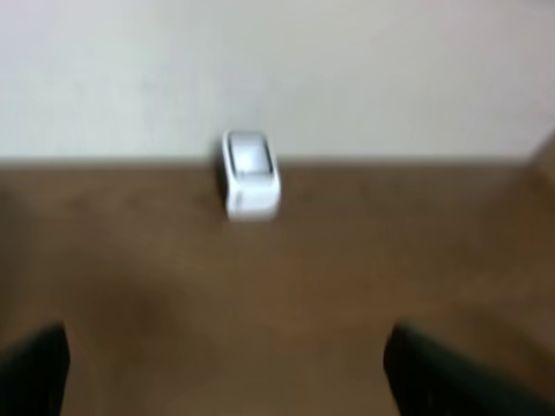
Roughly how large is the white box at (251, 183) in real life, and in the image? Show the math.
True span ≈ 15.2 cm
Edges: (249, 132), (254, 219)
Span in pixels = √((254 - 249)² + (219 - 132)²) = 87 px
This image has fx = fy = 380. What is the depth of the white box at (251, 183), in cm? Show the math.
Depth = focal length × true span / span in pixels = 380 × 15.2 / 87 = 66.4 cm
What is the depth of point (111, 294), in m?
0.495
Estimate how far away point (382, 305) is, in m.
0.568
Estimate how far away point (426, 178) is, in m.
0.825
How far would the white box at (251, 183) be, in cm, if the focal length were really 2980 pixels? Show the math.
Depth = focal length × true span / span in pixels = 2980 × 15.2 / 87 = 520.6 cm
